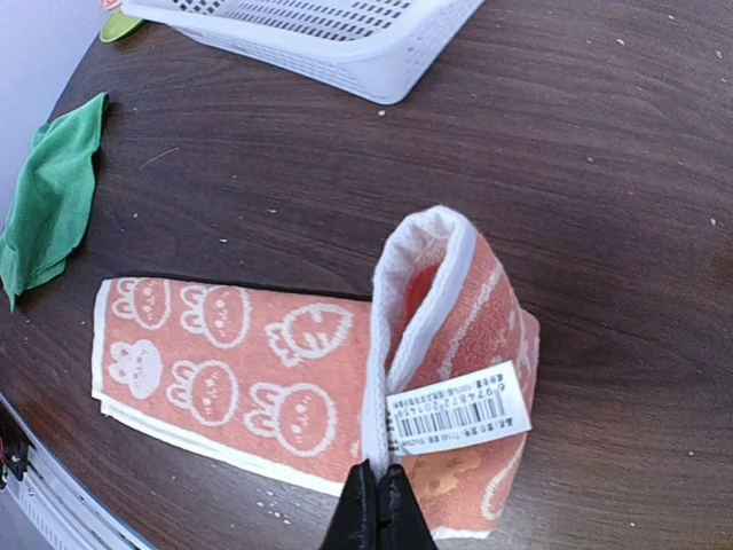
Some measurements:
<question>Estimate the distance from the camera to the surface at x=592, y=415.</question>
<answer>The depth is 8.0 inches.</answer>
<question>which one is more distant the surface at x=341, y=323 or the surface at x=53, y=155</question>
<answer>It's the surface at x=53, y=155.</answer>
<question>Check: the surface at x=245, y=187 nearer than 5 inches to camera? Reply YES or NO.</question>
<answer>NO.</answer>
